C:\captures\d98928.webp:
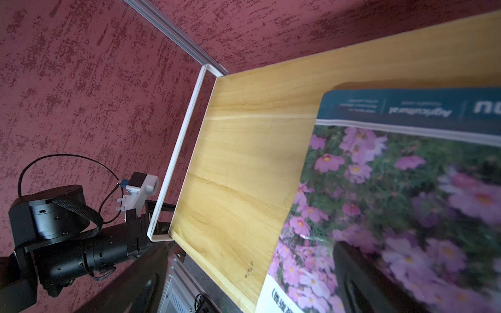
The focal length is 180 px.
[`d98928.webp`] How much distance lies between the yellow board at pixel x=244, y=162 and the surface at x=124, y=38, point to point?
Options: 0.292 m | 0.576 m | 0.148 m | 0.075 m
0.576 m
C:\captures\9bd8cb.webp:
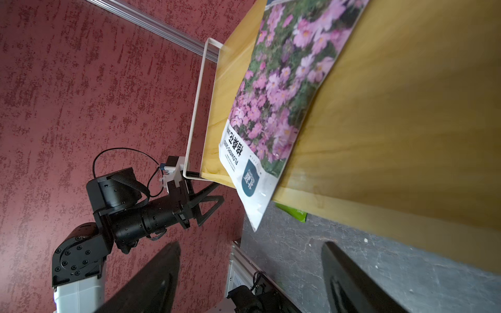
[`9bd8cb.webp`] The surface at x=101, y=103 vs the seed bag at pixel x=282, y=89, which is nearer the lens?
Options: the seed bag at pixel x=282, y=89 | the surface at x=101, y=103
the seed bag at pixel x=282, y=89
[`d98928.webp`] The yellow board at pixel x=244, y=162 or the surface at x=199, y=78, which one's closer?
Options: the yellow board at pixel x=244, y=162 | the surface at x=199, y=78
the yellow board at pixel x=244, y=162
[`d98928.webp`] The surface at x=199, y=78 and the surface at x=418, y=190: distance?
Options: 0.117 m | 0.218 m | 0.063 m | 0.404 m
0.218 m
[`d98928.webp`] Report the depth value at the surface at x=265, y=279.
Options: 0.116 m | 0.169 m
0.116 m
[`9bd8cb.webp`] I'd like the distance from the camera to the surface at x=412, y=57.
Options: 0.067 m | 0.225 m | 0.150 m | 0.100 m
0.067 m
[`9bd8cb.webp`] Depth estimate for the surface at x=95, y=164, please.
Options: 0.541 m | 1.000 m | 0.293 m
0.541 m
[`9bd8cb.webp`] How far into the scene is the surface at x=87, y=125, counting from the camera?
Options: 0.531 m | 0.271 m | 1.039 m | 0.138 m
0.531 m
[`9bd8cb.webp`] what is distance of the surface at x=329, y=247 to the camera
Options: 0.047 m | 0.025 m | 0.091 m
0.091 m
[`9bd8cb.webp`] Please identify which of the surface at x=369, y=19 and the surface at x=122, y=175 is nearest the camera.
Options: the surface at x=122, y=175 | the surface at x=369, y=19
the surface at x=369, y=19
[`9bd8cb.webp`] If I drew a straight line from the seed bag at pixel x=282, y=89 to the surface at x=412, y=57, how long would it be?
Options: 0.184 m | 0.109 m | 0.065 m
0.065 m
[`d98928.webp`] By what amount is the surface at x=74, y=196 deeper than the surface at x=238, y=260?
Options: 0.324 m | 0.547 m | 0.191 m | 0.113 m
0.113 m
